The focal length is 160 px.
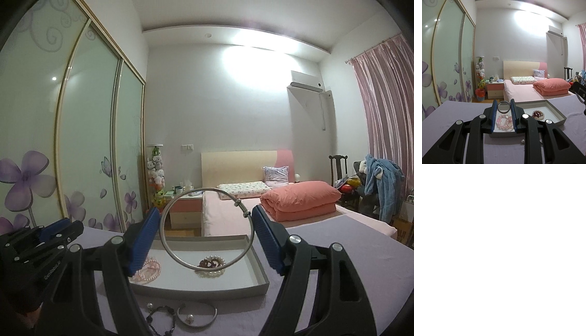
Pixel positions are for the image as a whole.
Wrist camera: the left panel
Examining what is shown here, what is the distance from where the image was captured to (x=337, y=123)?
2147 millimetres

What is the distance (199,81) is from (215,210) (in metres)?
1.944

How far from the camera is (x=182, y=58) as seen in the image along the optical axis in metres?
2.211

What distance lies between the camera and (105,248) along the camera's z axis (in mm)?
58

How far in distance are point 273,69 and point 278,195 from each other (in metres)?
2.295

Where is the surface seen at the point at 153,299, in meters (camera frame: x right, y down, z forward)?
(-0.097, 0.240, 0.206)

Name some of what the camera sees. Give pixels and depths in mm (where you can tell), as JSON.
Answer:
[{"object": "lilac-covered counter", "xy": [377, 267]}, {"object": "shallow grey tray", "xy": [259, 274], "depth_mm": 260}, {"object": "open silver cuff", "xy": [198, 314]}, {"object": "dark bead bracelet", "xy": [160, 319]}, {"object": "thin silver bangle", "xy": [204, 230]}]

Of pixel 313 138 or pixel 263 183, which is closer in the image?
pixel 263 183

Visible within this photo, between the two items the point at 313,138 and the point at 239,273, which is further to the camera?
the point at 313,138

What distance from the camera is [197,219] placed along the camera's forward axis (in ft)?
6.592

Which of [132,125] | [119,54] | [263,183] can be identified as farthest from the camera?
[263,183]

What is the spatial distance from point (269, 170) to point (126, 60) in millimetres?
2434

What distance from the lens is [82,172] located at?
37.71 inches

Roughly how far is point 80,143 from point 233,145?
1945mm

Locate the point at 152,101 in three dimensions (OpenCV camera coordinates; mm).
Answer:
(-849, -1055, 2247)

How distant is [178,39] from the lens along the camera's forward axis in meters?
2.021

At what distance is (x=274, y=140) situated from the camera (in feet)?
7.577

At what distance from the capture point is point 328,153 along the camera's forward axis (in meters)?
2.331
